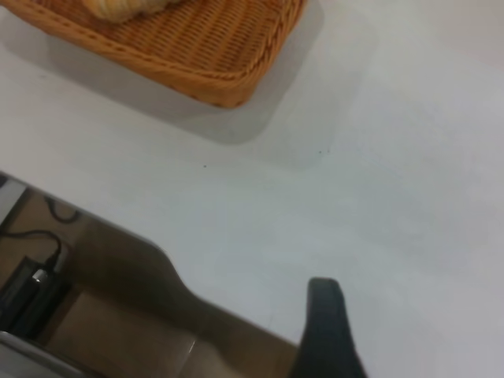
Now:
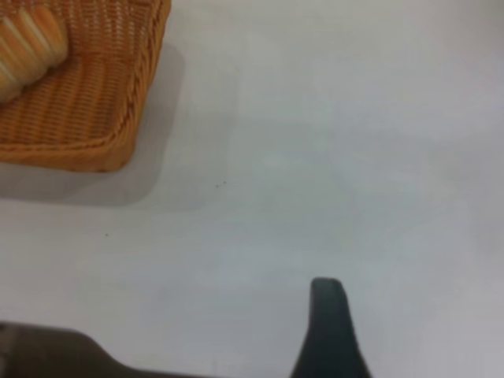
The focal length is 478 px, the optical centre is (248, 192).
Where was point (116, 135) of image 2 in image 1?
[246, 74]
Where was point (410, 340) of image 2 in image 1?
[471, 363]
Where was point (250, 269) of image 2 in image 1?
[330, 242]
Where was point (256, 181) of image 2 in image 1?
[361, 158]
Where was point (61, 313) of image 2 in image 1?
[147, 225]
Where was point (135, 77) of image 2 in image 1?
[280, 21]
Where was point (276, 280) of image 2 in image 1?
[352, 261]
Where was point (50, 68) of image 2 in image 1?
out of view
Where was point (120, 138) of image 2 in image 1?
[250, 78]
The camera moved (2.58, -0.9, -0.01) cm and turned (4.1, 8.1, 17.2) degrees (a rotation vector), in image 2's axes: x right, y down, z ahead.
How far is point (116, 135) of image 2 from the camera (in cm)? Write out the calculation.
Match in image 1: (246, 74)
Lens distortion: small
Without the rotation = (246, 74) rotated by (-4.1, -8.1, -17.2) degrees = (149, 124)
Parallax in x = 149 − 116 = 33 px
Pixels from centre = 149 − 248 = -99 px
Depth = (focal length × move right − pixels from centre × move ahead) ÷ parallax = (478 × 2.58 − (-99) × (-0.01)) ÷ 33 = (1233.24 − 0.99) ÷ 33 = 1232.25 ÷ 33 = 37.3 cm
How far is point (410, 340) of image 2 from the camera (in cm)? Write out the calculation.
Match in image 1: (471, 363)
Lens distortion: small
Without the rotation = (471, 363) rotated by (-4.1, -8.1, -17.2) degrees = (441, 329)
Parallax in x = 441 − 410 = 31 px
Pixels from centre = 441 − 248 = 193 px
Depth = (focal length × move right − pixels from centre × move ahead) ÷ parallax = (478 × 2.58 − 193 × (-0.01)) ÷ 31 = (1233.24 − (-1.93)) ÷ 31 = 1235.17 ÷ 31 = 39.8 cm
